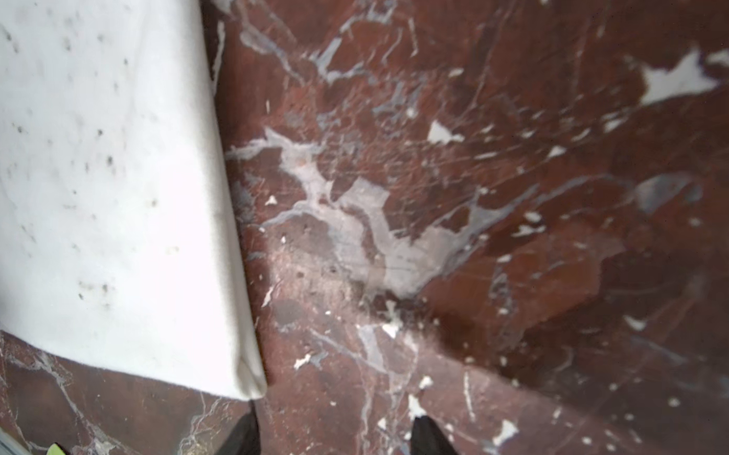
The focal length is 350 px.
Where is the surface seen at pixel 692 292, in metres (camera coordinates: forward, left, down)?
(0.093, -0.078, 0.015)

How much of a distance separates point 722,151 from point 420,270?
0.072 metres

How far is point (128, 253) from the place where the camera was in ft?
0.463

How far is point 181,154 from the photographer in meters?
0.117

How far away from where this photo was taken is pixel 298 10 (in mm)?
106

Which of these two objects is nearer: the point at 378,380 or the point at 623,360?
the point at 623,360

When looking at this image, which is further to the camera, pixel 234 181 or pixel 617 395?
pixel 234 181

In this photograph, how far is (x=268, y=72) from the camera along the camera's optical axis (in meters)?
0.113

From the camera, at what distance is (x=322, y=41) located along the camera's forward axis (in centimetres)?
10.6

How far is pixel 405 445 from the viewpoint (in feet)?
0.429

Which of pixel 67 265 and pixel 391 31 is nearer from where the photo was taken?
pixel 391 31

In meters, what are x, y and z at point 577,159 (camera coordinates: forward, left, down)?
(0.093, -0.052, -0.016)

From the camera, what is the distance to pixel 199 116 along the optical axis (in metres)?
0.113

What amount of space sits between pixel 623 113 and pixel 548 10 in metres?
0.028

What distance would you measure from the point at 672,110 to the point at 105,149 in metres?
0.175

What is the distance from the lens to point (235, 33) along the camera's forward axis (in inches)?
4.47

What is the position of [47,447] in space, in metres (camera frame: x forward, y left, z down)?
(0.239, 0.237, 0.154)

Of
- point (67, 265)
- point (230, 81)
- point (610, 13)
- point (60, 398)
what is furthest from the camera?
point (60, 398)

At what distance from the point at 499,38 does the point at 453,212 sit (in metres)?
0.043

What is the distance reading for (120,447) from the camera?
20.2 cm

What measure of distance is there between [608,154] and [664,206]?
1.6cm

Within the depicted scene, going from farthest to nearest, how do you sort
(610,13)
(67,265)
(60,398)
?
(60,398) → (67,265) → (610,13)

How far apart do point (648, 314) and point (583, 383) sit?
0.080 feet
